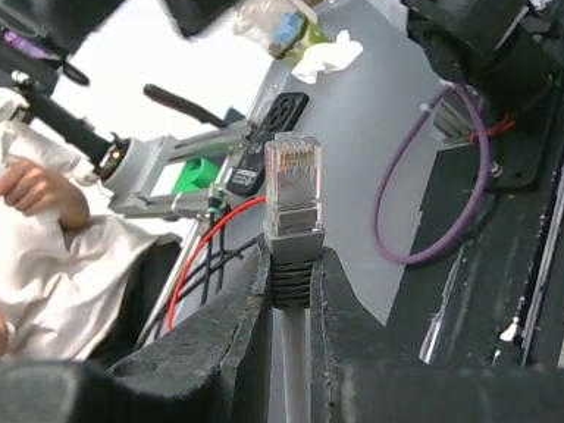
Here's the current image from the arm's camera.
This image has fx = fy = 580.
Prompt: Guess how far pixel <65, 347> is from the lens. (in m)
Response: About 0.996 metres.

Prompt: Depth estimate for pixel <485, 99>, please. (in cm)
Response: About 48.4 centimetres.

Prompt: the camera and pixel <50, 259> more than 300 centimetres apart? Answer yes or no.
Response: No.

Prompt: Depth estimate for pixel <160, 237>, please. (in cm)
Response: About 106.7 centimetres.

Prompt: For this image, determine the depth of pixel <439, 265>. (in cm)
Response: About 47.2 centimetres.

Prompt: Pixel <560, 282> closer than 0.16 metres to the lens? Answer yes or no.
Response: No.

